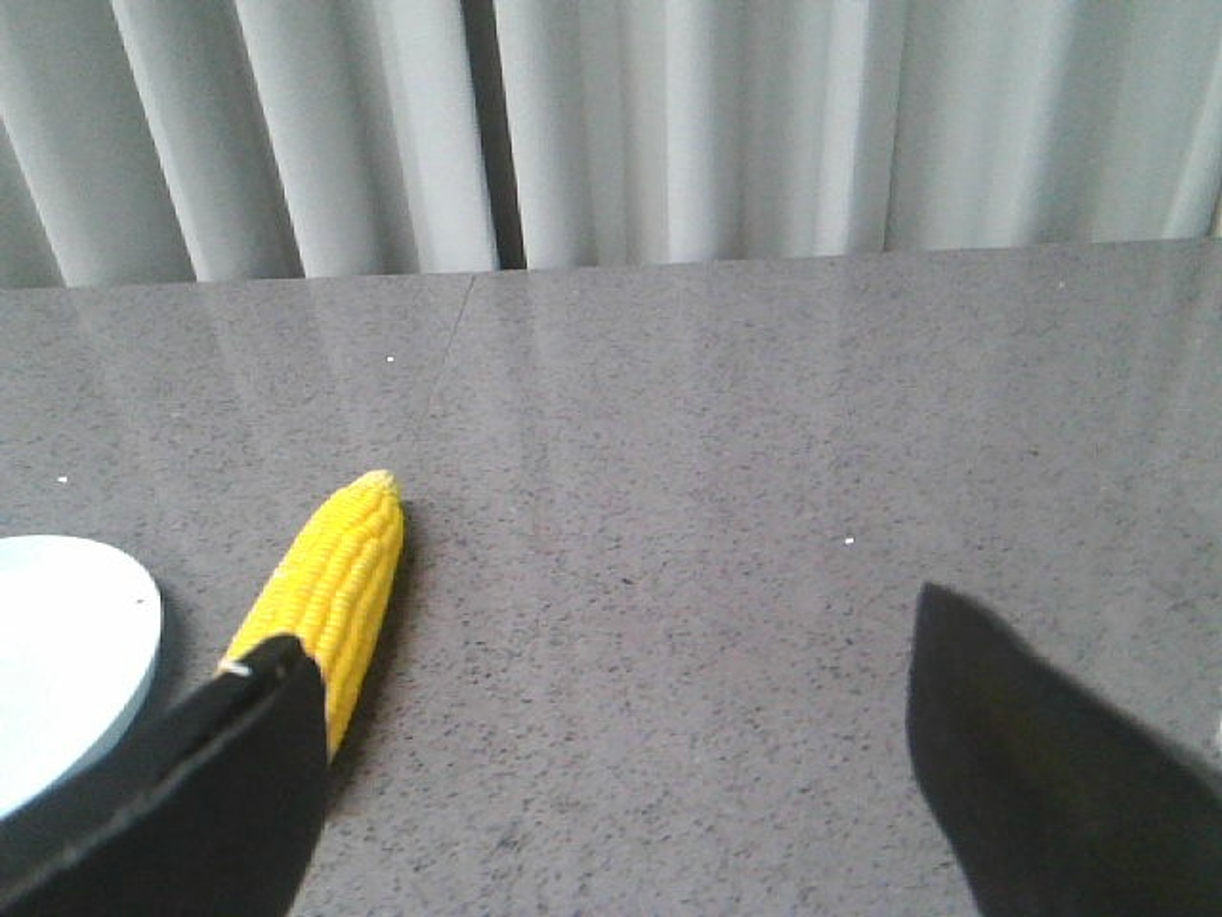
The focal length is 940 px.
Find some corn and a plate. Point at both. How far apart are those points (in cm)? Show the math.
Corn: at (325, 597), depth ≈ 36.9 cm
Plate: at (79, 602), depth ≈ 43.1 cm
Gap in the image plane ≈ 13.0 cm
Depth gap = 43.1 - 36.9 = 6.2 cm
Total distance = sqrt(gap in the image plane^2 + depth gap^2) = sqrt(13.0^2 + 6.2^2) = 14.4 cm
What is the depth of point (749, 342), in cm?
61.4
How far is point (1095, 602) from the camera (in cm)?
40.2
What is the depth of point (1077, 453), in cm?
49.2
